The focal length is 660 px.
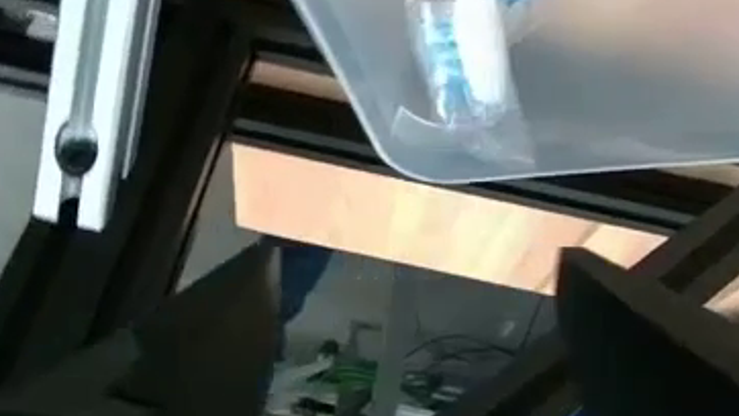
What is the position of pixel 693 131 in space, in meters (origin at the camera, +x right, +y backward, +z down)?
(0.089, -0.182, -0.021)

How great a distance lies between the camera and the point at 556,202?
0.952ft

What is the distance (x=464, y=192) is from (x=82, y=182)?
6.94 inches

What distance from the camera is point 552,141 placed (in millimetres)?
197

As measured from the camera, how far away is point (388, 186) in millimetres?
328

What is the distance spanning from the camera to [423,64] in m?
0.184

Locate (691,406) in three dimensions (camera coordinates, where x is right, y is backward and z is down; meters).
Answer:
(0.034, -0.073, 0.021)

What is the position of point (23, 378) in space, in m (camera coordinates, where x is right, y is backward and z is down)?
(-0.083, -0.160, 0.041)

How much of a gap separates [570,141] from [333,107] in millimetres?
115

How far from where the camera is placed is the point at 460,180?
0.666 feet

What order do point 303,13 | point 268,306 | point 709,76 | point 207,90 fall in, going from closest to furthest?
point 268,306, point 303,13, point 207,90, point 709,76

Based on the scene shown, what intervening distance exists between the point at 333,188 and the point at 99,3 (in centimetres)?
18.4

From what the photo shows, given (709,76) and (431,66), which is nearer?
(431,66)

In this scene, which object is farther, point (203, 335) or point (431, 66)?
point (431, 66)

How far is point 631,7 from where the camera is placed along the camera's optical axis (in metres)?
0.215

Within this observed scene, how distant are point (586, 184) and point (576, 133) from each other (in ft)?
0.307

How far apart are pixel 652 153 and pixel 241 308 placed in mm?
140

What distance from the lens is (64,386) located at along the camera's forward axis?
0.200ft

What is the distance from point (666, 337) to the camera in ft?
0.250

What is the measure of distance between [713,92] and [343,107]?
141 mm

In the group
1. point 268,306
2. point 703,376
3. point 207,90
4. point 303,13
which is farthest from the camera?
point 207,90

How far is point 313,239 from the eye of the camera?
0.389 meters

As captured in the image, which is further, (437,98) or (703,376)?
(437,98)
